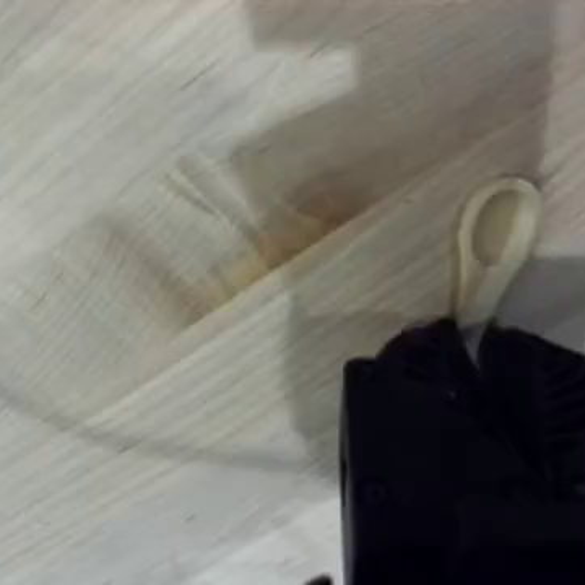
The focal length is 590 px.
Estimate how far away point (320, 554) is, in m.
0.25
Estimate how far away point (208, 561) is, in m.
0.25
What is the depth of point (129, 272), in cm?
19.2
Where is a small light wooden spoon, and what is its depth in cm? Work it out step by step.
Pixel: (491, 244)
Endpoints: (479, 324), (508, 176)
Apparent size = sqrt((508 - 479)^2 + (324 - 176)^2) = 151 px
Real size ≈ 5.2 cm
Distance = focal length * real size / apparent size = 590 * 5.2 / 151 = 20.3 cm
